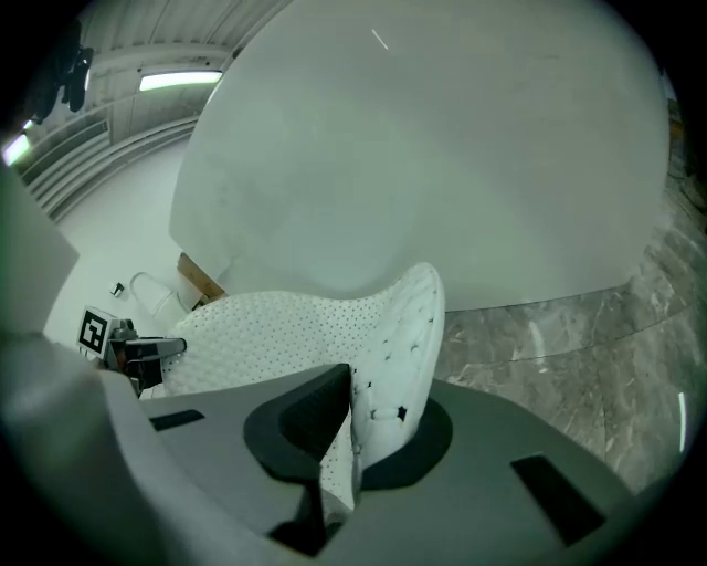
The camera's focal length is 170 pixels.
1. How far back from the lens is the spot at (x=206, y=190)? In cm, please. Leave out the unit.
30.4
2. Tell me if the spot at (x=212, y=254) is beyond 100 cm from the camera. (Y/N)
N
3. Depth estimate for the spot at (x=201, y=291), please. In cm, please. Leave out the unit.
201.3
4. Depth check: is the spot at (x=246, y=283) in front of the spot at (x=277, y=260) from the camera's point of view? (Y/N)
N
